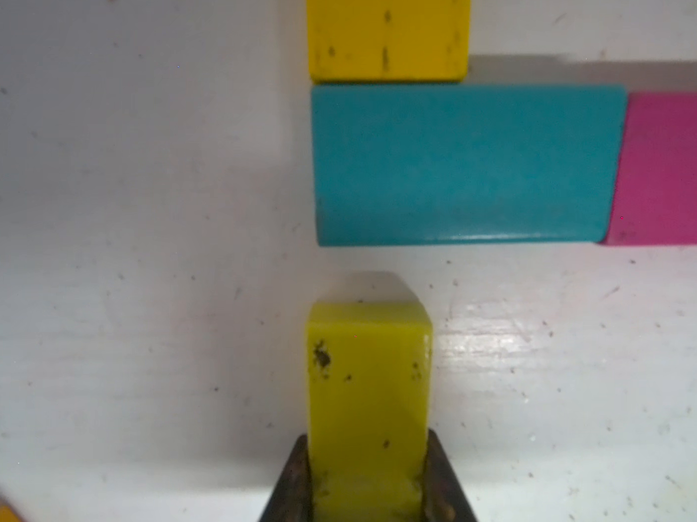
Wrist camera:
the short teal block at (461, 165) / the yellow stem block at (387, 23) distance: 1 inch
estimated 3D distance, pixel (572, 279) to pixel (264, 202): 3 inches
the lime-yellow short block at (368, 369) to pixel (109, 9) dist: 3 inches
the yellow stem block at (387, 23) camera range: 2 inches
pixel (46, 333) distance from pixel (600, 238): 5 inches
